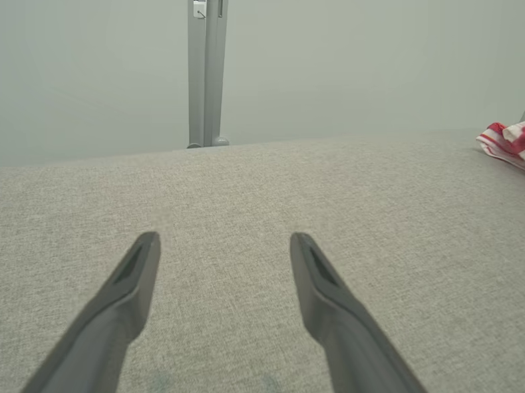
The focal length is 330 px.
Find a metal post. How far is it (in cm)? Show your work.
Position in the image: (206, 69)
Opposite edges: (188, 72), (222, 72)
Span in the image = 222 - 188 = 34 px
Physical span: about 6.4 cm
Depth = focal length * physical span / span in the image = 330 * 6.4 / 34 = 62.1 cm
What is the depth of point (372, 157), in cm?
33.5
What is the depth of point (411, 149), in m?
0.36
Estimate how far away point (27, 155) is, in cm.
56.2
